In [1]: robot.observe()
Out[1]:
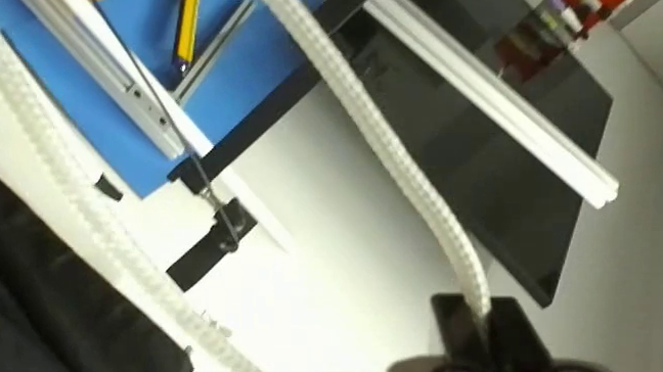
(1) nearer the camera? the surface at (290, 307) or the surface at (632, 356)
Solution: the surface at (290, 307)
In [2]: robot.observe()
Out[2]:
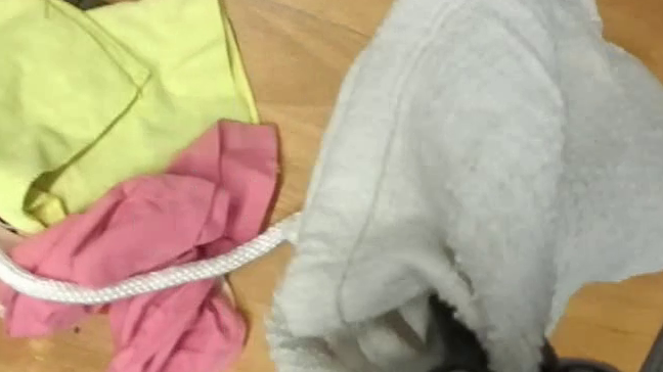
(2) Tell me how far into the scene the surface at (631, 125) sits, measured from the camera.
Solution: 0.17m
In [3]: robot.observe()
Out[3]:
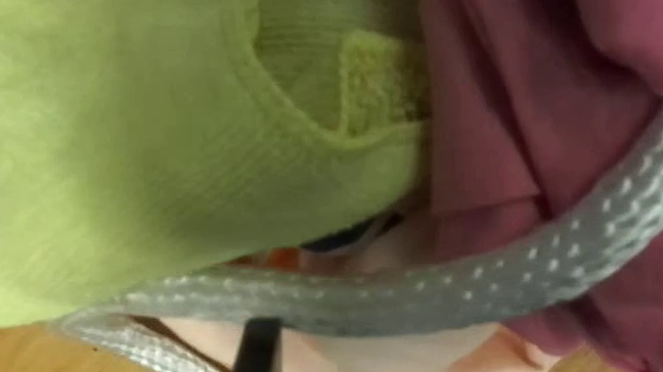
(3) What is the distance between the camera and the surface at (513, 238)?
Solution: 0.14m
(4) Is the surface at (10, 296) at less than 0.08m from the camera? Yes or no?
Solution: no
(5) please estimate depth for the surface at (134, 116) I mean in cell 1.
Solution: 1.50m
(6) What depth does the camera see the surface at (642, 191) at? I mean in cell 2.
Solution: 0.17m
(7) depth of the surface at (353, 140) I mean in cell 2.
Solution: 0.18m
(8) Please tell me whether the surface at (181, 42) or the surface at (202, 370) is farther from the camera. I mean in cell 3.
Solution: the surface at (202, 370)
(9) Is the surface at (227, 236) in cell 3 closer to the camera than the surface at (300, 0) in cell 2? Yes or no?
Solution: yes
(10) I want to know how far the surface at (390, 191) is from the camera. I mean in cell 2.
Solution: 0.17m
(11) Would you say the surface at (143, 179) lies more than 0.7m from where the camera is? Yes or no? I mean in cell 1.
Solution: yes
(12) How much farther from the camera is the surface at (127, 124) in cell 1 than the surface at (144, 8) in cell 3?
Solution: 1.37m
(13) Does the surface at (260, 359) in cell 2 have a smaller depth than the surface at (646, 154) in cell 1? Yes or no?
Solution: yes
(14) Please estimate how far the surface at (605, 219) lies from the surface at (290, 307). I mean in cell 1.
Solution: 1.81m
